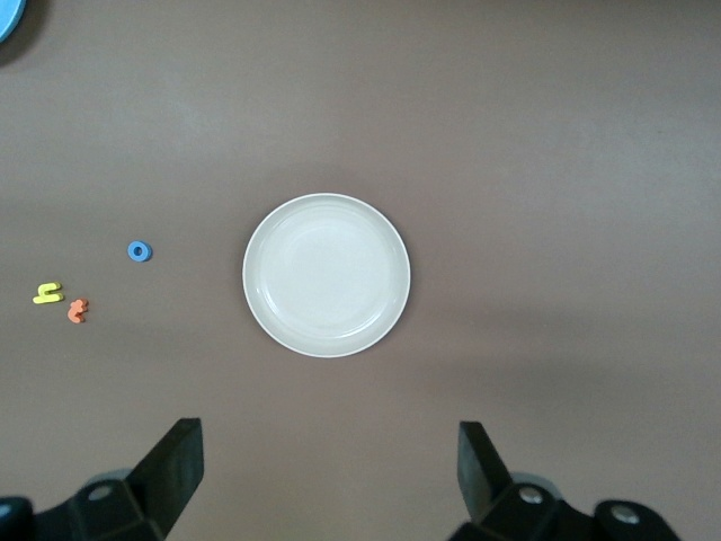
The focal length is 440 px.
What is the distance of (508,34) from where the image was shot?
0.494 m

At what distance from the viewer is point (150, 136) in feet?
1.694

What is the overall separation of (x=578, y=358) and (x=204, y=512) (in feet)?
1.794

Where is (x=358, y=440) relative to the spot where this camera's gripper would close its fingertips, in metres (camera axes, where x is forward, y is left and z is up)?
(0.416, -0.005, -0.164)

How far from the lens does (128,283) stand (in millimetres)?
547

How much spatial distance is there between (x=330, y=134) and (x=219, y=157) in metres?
0.136

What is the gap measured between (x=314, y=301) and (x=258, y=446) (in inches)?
8.56

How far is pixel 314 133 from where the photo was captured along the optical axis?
51.4 centimetres

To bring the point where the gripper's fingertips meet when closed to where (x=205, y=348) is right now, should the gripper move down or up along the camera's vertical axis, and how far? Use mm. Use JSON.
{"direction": "down", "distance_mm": 39}

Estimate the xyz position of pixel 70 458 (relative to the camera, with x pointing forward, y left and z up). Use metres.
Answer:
(0.589, 0.400, -0.254)

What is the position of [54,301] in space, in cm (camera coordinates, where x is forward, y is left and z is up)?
(54.5, 39.0, -3.7)

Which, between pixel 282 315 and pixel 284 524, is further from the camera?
pixel 284 524

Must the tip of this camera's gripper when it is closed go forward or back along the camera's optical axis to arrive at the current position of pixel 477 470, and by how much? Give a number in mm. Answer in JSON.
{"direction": "back", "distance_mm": 41}

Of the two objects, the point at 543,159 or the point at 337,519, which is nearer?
the point at 543,159

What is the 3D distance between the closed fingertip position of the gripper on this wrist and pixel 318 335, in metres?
0.388

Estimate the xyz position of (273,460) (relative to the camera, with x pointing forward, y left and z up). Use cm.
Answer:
(58.6, 12.2, -25.4)

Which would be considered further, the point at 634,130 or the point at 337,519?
the point at 337,519

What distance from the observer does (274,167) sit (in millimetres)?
521

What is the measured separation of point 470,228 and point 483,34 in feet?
0.726

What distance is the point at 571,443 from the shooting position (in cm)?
57.6

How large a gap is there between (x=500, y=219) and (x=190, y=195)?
0.377 m

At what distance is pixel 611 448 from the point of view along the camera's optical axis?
0.576 m

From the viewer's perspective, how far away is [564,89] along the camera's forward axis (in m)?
0.503

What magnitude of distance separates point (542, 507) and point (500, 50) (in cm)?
51.6

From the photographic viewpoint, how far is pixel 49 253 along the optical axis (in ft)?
1.776
